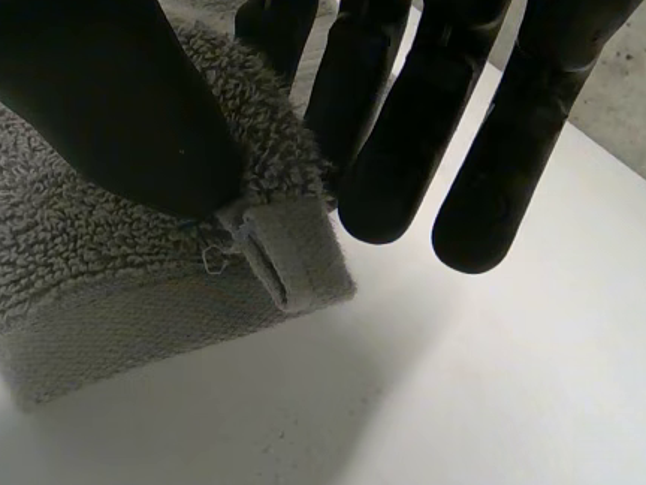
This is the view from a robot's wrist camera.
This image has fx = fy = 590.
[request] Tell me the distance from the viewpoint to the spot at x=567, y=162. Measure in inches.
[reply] 20.7 inches
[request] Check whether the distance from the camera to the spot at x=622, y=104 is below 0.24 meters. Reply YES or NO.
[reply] NO
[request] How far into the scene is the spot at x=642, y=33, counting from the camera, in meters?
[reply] 0.565 meters
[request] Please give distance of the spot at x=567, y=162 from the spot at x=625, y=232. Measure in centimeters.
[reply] 8.3 centimeters
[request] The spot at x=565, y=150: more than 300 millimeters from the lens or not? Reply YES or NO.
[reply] YES
